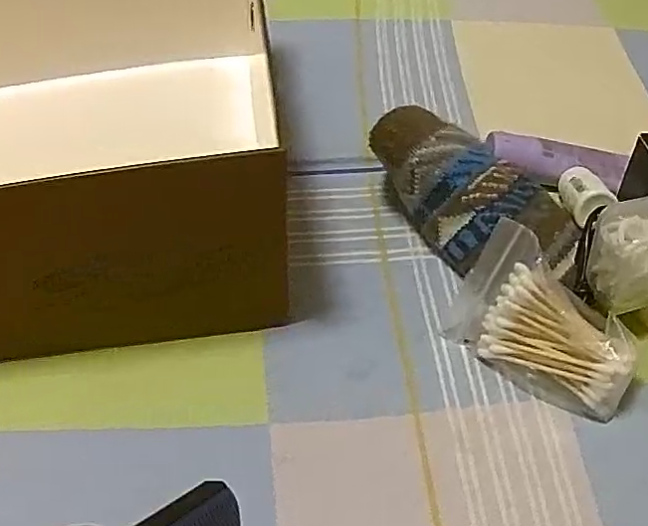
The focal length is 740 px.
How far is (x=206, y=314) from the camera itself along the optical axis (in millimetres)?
367

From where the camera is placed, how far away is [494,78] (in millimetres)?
531

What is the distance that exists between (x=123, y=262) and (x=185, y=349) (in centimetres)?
6.8

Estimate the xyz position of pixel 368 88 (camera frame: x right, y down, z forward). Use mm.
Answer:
(29, -124, 518)

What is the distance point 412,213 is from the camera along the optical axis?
415mm

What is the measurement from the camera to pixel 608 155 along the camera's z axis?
466mm

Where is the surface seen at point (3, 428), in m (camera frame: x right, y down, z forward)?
(-0.164, 0.078, 0.341)

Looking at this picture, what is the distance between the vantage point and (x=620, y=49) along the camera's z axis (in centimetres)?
56.7

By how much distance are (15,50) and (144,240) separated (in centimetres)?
27.1

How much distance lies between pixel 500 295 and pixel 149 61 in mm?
320

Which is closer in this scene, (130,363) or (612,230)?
(612,230)

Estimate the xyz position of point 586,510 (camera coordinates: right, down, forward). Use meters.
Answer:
(0.118, 0.114, 0.312)

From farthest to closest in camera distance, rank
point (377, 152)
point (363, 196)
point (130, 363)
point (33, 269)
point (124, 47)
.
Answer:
point (124, 47)
point (363, 196)
point (377, 152)
point (130, 363)
point (33, 269)

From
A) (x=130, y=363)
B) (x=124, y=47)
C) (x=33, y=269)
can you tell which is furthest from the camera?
(x=124, y=47)

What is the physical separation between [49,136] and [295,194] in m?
0.181

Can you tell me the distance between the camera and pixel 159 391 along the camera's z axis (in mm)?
358

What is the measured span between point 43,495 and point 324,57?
366 mm

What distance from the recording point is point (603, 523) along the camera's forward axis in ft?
1.008

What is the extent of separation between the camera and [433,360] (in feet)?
1.215

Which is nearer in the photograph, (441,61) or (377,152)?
(377,152)

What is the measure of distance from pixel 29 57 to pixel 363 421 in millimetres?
361

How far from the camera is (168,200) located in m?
0.305

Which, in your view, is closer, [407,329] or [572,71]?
[407,329]
